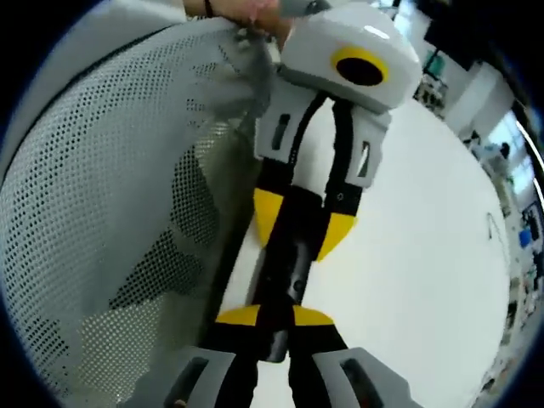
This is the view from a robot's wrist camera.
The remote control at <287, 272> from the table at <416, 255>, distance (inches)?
6.7 in
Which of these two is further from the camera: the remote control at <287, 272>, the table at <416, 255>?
The table
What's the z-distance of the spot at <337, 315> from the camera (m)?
0.136 m
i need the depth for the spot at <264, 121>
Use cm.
10.7 cm
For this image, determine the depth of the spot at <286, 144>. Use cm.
11.0 cm
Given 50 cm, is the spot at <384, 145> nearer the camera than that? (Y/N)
Y
